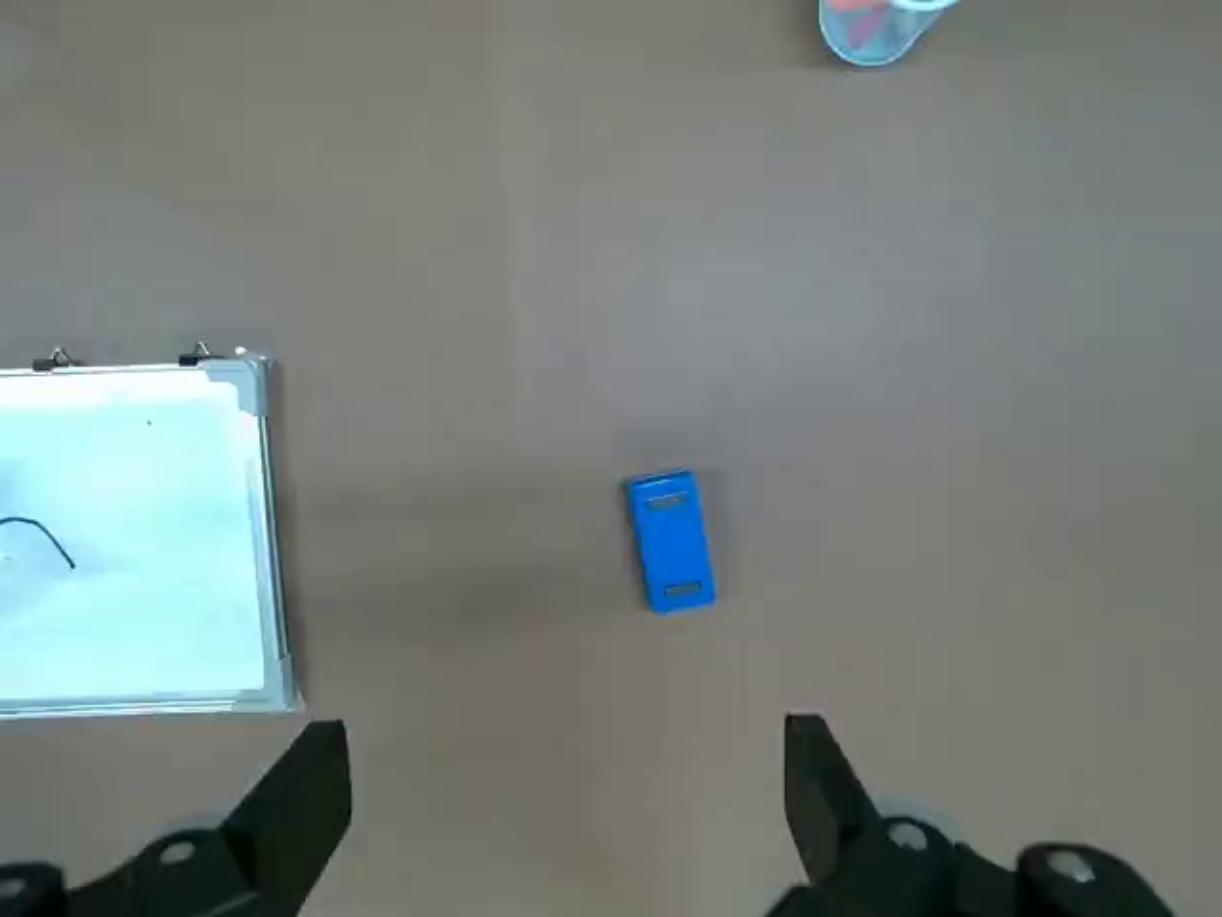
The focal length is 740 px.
Q: If you measured the small bright blue eraser block with a tape, what would you get along its longest side?
(1) 68 millimetres (2) 109 millimetres (3) 42 millimetres
A: 2
Q: Determine the distance from the small bright blue eraser block at 663,501 to the glossy whiteboard at 142,606.
(1) 140 millimetres (2) 251 millimetres (3) 447 millimetres (4) 797 millimetres
A: 3
Q: What does the small bright blue eraser block measure across?
(1) 83 millimetres (2) 53 millimetres
A: 2
